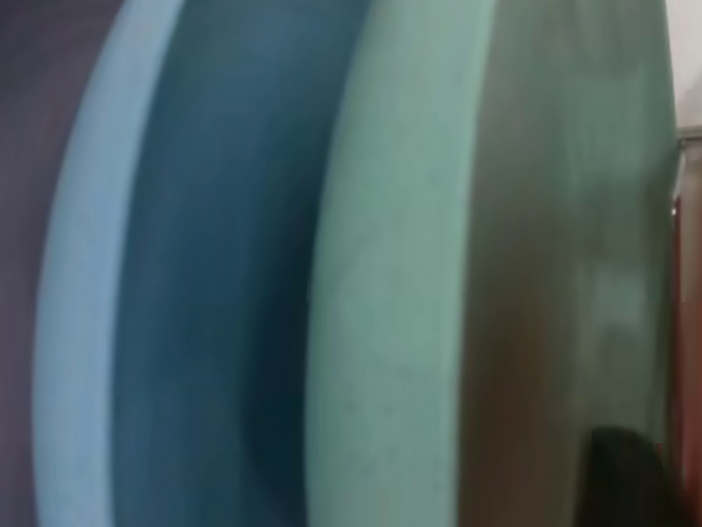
[INFO] the spot at pixel x=615, y=460 distance from lens: 11.4 centimeters
[INFO] camera depth of the spot at pixel x=639, y=476: 10.9 centimeters
[INFO] the spot at pixel x=611, y=474 camera distance: 11.1 centimeters
[INFO] the spot at pixel x=642, y=493 depth: 10.5 centimeters
[INFO] the spot at pixel x=611, y=474 / the spot at pixel x=639, y=476 distance: 0.3 centimeters
[INFO] range to the spot at pixel x=665, y=518: 10.0 centimeters
[INFO] 3D distance between the spot at pixel x=665, y=518 and the spot at pixel x=615, y=460: 1.4 centimeters
